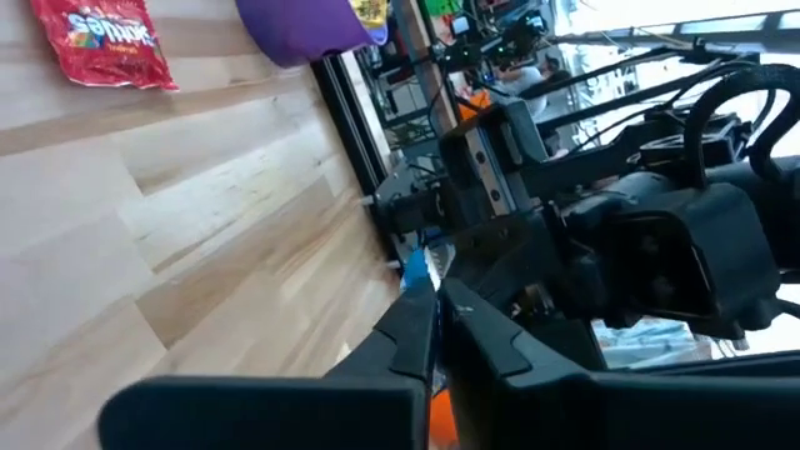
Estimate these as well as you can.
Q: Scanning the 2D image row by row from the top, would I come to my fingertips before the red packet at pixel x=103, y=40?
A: no
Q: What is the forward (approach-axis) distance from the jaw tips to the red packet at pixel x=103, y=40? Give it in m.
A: 0.179 meters
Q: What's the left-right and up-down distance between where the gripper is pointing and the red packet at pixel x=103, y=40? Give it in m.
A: 0.198 meters to the left, 0.080 meters up
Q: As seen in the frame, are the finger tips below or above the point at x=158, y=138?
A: below
